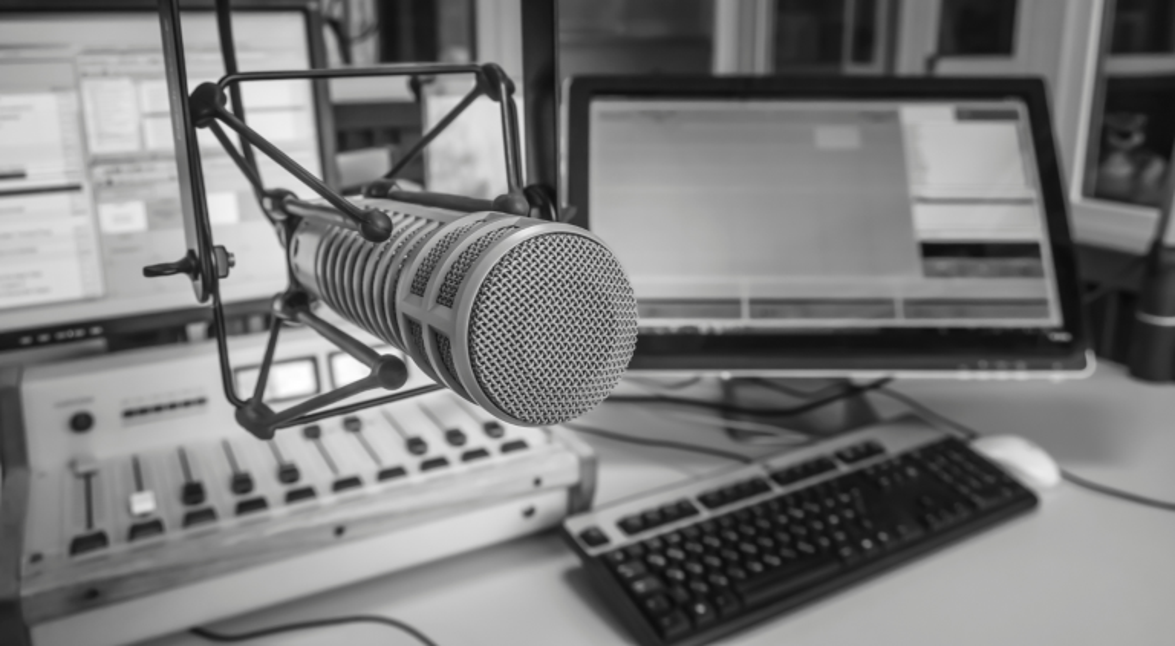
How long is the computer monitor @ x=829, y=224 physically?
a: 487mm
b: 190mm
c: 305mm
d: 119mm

a

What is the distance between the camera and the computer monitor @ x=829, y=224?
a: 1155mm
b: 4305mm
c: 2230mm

a

